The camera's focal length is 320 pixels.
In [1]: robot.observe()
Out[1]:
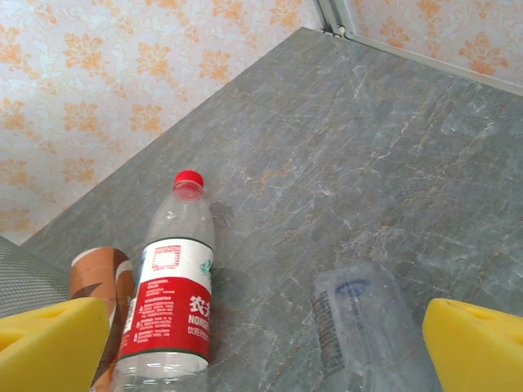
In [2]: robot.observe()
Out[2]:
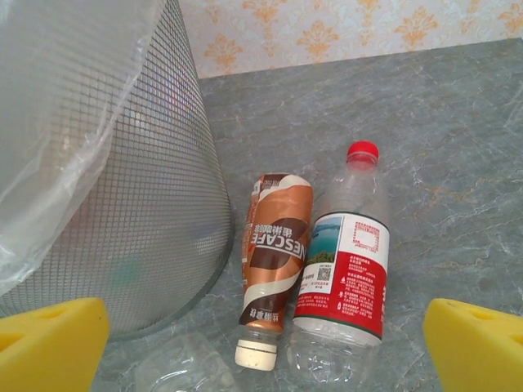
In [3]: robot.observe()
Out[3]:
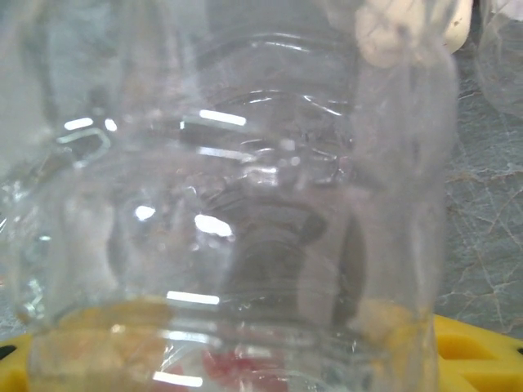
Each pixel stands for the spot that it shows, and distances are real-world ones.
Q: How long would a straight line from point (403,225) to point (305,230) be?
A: ~3.5 centimeters
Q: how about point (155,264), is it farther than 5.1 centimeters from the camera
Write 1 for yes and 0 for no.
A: 1
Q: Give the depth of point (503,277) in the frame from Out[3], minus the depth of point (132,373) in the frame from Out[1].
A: -9.8 centimeters
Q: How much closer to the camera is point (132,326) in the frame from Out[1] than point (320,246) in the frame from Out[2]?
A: 3.7 centimeters
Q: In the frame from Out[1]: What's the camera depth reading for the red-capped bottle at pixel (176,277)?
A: ~24.1 centimeters
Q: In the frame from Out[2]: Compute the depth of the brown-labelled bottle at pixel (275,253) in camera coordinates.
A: ~26.2 centimeters
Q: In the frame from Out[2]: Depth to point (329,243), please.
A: ~25.5 centimeters
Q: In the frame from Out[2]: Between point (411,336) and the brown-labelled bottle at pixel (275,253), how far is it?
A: ~13.2 centimeters
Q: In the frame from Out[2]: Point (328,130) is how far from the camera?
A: ~41.1 centimeters
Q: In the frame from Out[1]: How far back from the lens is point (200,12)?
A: ~47.0 centimeters
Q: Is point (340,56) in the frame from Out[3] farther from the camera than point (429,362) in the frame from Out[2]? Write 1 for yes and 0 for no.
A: 0
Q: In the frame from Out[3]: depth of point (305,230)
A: ~11.5 centimeters
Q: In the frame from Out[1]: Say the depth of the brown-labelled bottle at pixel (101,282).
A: ~28.1 centimeters
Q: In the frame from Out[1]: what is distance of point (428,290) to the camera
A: ~20.3 centimeters
